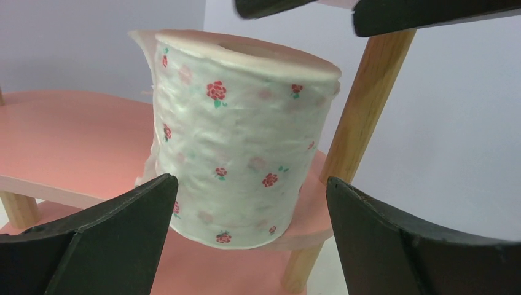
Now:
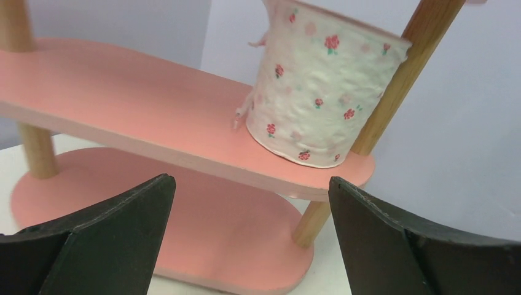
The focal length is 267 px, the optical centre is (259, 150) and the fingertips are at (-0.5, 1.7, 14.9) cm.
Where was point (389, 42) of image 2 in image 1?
[300, 81]
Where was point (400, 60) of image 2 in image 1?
[327, 100]
